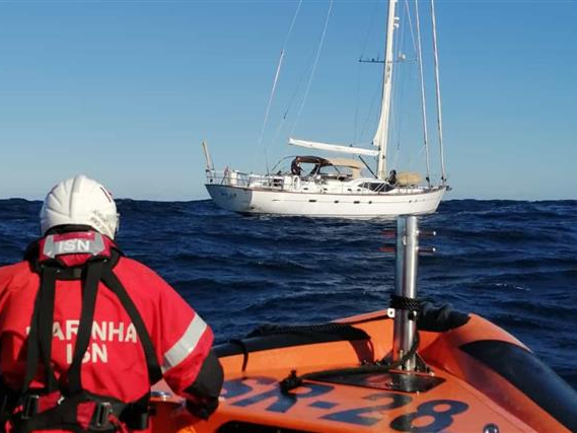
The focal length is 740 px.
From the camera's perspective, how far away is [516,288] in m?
9.70

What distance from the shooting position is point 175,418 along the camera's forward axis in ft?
10.7

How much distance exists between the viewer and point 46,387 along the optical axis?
6.79 ft

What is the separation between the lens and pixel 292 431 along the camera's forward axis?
121 inches

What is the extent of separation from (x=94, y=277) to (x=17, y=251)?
1157 cm

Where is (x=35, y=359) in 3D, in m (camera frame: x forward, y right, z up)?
(2.02, -0.70, -0.39)

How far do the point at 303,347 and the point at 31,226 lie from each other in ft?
50.6

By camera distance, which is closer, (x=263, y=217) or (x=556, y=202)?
(x=263, y=217)

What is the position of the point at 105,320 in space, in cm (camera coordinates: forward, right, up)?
(208, -51, -29)

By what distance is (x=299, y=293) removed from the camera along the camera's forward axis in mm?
9599

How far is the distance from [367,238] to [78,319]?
62.8ft

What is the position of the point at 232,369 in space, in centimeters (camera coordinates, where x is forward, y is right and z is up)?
(388, -29, -80)

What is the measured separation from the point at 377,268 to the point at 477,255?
193 centimetres

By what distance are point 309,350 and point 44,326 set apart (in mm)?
2252

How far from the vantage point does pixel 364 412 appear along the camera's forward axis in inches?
123

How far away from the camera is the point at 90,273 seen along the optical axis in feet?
6.73

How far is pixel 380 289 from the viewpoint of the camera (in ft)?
32.9

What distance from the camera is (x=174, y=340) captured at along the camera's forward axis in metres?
2.19

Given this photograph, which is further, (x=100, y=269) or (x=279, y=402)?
(x=279, y=402)

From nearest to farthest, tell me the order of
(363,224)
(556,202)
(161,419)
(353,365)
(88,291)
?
1. (88,291)
2. (161,419)
3. (353,365)
4. (363,224)
5. (556,202)

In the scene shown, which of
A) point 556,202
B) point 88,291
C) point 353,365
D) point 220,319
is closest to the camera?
point 88,291

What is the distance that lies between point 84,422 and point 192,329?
40cm
